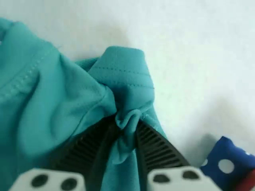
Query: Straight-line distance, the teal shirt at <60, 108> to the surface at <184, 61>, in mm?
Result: 88
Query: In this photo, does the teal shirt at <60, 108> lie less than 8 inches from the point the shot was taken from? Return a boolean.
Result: True
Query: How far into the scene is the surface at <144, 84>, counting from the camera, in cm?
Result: 10.7
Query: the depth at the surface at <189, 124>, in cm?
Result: 13.6
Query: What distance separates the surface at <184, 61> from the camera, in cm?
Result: 12.9
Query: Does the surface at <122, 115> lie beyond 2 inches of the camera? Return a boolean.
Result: True
